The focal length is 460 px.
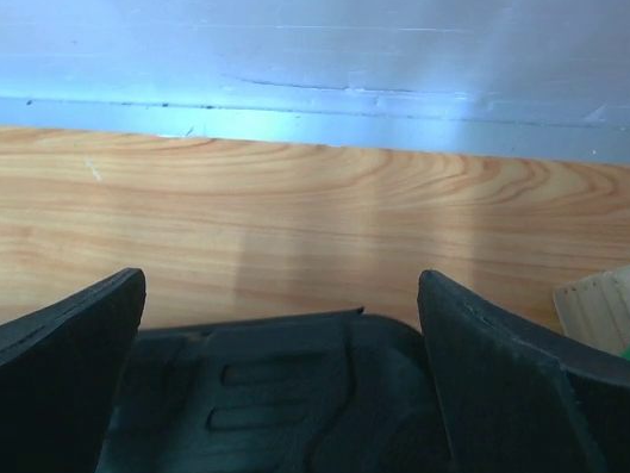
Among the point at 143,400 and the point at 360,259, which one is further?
the point at 360,259

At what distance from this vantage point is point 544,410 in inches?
3.03

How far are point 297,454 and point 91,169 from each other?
0.569 ft

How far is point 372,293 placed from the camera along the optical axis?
0.202m

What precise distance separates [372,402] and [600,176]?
0.151m

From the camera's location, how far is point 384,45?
7.29 inches

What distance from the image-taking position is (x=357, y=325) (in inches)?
5.61

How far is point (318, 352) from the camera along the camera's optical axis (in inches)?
5.40

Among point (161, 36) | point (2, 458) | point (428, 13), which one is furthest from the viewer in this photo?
point (161, 36)

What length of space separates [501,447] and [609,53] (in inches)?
6.30

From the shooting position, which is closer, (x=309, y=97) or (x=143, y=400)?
(x=143, y=400)

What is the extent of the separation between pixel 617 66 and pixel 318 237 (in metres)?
0.139

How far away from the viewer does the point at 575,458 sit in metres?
0.069

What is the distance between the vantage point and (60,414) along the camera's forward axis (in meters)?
0.098

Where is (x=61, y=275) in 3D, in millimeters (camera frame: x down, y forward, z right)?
(19, 215, -120)

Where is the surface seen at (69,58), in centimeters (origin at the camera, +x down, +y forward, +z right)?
(-8.4, 21.1, -11.6)

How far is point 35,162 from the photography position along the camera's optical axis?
9.09 inches

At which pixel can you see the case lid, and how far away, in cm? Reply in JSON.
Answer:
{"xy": [280, 415], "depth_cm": 13.0}
